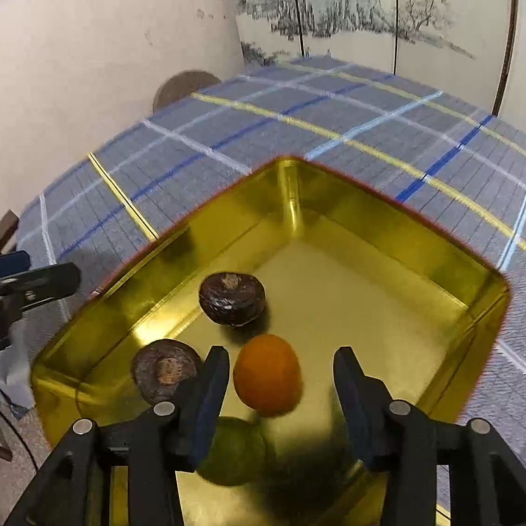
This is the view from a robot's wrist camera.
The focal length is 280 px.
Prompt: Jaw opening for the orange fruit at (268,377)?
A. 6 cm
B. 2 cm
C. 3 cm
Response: C. 3 cm

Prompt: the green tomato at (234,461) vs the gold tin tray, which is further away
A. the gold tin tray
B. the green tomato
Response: A. the gold tin tray

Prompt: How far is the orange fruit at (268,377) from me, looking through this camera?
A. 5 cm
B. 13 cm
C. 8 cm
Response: B. 13 cm

